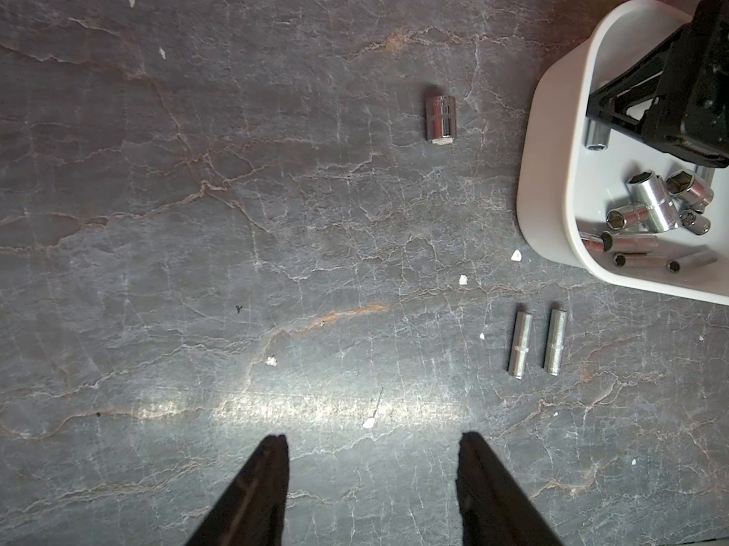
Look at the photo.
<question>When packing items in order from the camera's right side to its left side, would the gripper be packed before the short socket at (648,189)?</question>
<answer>No.</answer>
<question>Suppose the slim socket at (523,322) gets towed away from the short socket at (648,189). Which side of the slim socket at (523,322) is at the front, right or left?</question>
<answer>Left.</answer>
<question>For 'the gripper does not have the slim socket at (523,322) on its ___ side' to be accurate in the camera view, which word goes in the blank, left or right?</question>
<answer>Left.</answer>
